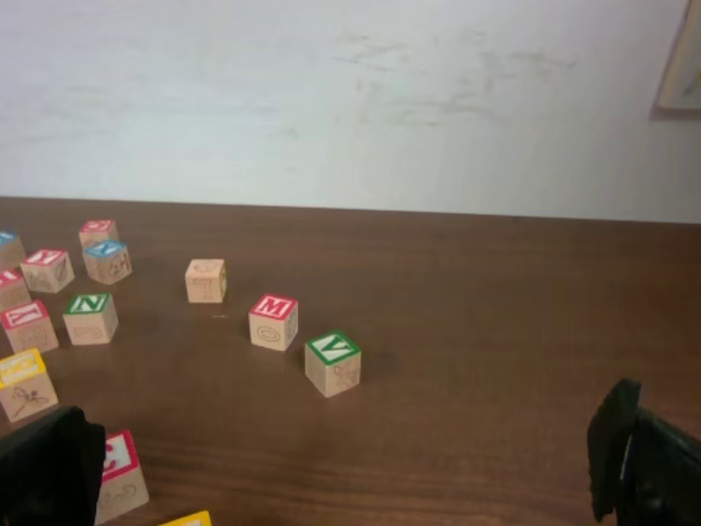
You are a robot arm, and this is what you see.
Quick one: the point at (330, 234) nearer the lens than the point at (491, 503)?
no

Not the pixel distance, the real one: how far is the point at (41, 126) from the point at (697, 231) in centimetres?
83

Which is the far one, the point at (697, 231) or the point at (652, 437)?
point at (697, 231)

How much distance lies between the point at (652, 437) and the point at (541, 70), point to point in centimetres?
55

